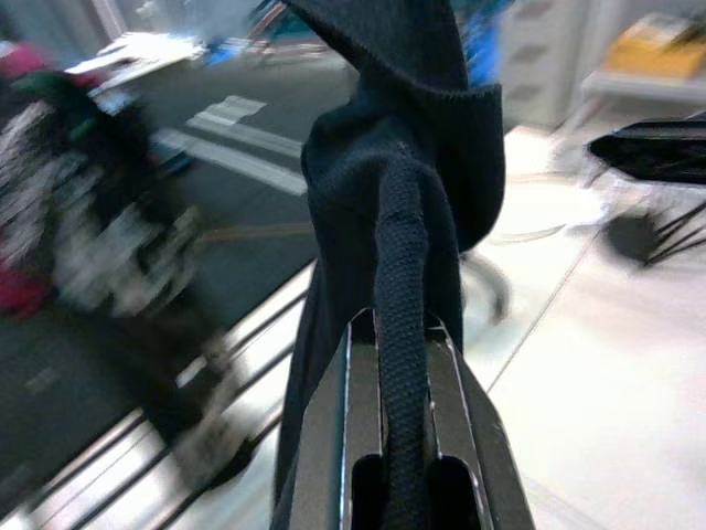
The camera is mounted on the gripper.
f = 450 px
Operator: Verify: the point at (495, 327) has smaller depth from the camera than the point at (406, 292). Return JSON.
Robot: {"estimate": false}
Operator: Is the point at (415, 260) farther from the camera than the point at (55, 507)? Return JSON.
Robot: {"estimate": false}
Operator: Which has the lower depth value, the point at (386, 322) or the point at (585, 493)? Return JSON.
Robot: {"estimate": "point at (386, 322)"}
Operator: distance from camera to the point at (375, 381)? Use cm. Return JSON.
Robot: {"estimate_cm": 7.2}
